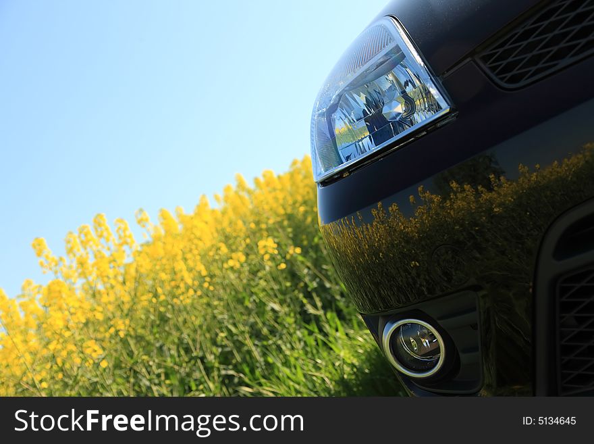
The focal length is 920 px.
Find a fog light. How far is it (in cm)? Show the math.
Position in the image: (414, 347)
Endpoints: (385, 326), (440, 367)
Span in pixels = √((440 − 385)² + (367 − 326)²) = 69 px
Actual span ≈ 12.1 cm
Distance from the camera = focal length × actual span ÷ span in pixels = 920 × 12.1 ÷ 69 = 161.3 cm
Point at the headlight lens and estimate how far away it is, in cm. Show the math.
Position in the image: (372, 99)
Endpoints: (314, 175), (412, 45)
Span in pixels = √((412 − 314)² + (175 − 45)²) = 163 px
Actual span ≈ 28.7 cm
Distance from the camera = focal length × actual span ÷ span in pixels = 920 × 28.7 ÷ 163 = 162.0 cm
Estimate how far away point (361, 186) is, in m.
1.590
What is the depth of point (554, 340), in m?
1.416
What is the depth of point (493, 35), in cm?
142.3
